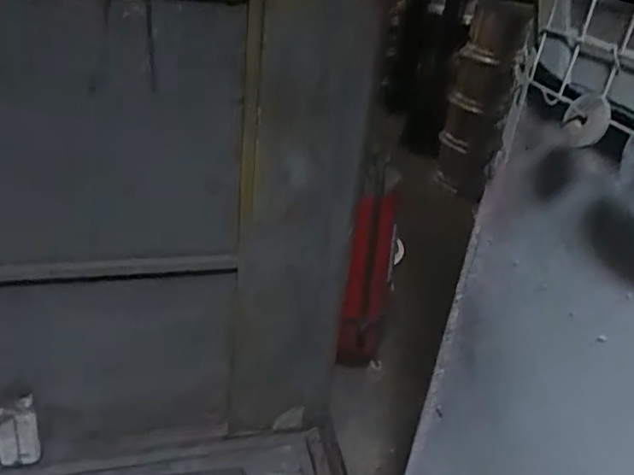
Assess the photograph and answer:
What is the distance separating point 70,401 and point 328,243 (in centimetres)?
70.9

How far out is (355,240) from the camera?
138.2cm

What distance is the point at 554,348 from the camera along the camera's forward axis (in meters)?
0.661

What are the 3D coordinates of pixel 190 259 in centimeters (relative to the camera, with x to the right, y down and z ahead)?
(-28.1, 4.8, 128.7)

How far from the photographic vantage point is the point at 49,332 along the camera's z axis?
1264 millimetres

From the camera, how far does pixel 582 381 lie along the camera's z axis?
0.627m

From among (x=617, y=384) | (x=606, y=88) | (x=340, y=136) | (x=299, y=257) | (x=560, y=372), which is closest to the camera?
(x=606, y=88)

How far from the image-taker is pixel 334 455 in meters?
1.489

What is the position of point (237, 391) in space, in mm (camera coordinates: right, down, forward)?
(-207, 404, 1518)

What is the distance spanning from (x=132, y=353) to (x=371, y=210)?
25.82 inches

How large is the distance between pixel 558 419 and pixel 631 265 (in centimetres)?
21.1

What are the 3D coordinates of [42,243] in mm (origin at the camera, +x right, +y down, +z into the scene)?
(-684, 14, 1444)

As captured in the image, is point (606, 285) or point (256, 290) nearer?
point (606, 285)

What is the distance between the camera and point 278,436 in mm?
1516

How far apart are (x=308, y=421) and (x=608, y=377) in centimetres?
105.9

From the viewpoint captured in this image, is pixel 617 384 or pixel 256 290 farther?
pixel 256 290

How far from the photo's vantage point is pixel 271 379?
1.534 metres

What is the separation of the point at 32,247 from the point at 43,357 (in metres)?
0.315

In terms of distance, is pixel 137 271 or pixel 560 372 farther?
pixel 137 271

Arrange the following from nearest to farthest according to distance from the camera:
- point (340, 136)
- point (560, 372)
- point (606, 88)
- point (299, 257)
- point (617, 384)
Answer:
point (606, 88)
point (617, 384)
point (560, 372)
point (340, 136)
point (299, 257)

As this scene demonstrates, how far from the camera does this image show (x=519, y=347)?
2.354 feet

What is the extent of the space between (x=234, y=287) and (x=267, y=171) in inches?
11.43

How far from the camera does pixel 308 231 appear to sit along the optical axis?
4.453 ft
